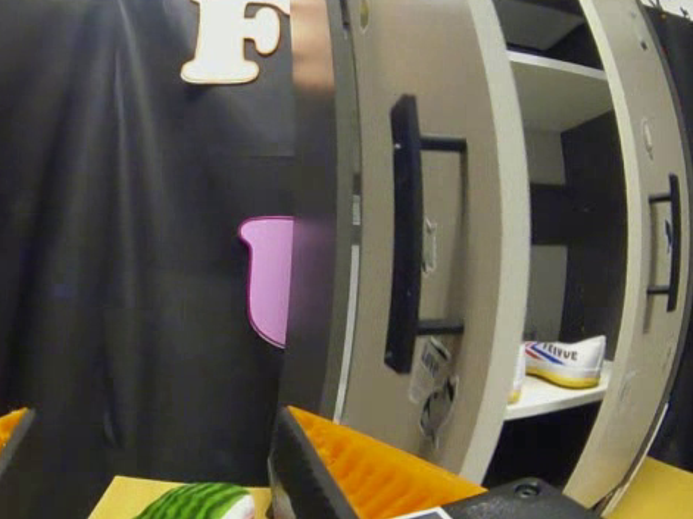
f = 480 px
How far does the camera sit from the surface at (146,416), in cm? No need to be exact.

roughly 90 cm

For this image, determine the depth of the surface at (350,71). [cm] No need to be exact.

roughly 44 cm

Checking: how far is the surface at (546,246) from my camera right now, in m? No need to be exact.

roughly 0.83 m

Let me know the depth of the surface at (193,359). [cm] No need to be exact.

roughly 91 cm

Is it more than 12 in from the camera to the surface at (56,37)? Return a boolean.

true

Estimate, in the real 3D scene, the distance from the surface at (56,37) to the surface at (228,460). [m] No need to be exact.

roughly 1.06 m

